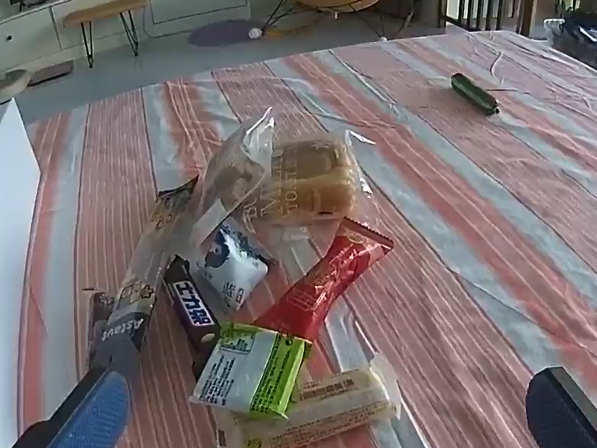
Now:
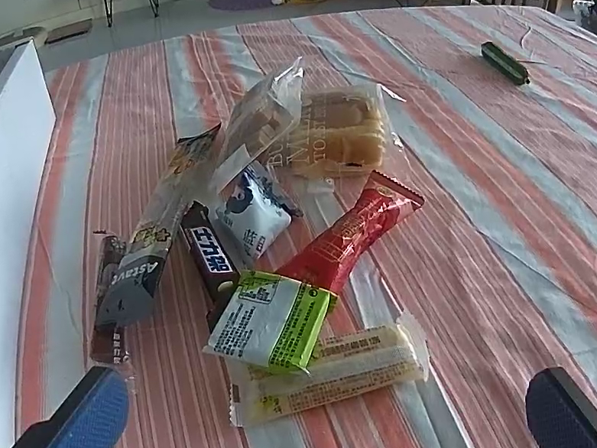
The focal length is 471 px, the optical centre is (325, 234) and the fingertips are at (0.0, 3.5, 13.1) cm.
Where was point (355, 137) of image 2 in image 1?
[326, 185]
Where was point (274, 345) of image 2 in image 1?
[254, 392]
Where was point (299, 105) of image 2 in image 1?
[270, 157]
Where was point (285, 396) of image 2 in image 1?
[267, 438]
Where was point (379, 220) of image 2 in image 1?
[350, 266]
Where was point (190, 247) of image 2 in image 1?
[173, 301]
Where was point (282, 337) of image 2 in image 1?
[261, 385]
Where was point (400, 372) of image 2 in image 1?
[373, 412]
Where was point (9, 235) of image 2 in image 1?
[2, 290]
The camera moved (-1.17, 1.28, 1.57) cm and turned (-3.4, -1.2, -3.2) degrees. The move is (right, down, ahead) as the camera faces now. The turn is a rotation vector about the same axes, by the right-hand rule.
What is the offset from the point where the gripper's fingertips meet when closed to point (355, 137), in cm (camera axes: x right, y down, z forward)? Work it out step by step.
Match in image 1: (326, 185)
Lens distortion: too large to triangulate
Depth ≈ 32.9 cm
Right of the camera ≈ 2.2 cm
Down from the camera ≈ -6.9 cm
From the fingertips = (right, down, depth) − fingertips = (2.2, -6.9, 32.9) − (0.0, 3.5, 13.1) = (2.2, -10.4, 19.8) cm
Is that point where the fingertips would close? no
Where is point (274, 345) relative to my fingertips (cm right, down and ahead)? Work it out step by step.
Match in image 1: (254, 392)
Lens distortion: too large to triangulate
Depth ≈ 22.1 cm
Right of the camera = (x − centre x) × depth / focal length = (274 − 325) × 22.1 / 471 = -2.4 cm
Down from the camera = (y − centre y) × depth / focal length = (345 − 234) × 22.1 / 471 = 5.2 cm
From the fingertips = (right, down, depth) − fingertips = (-2.4, 5.2, 22.1) − (0.0, 3.5, 13.1) = (-2.4, 1.7, 9.0) cm
Is that point where the fingertips would close? no
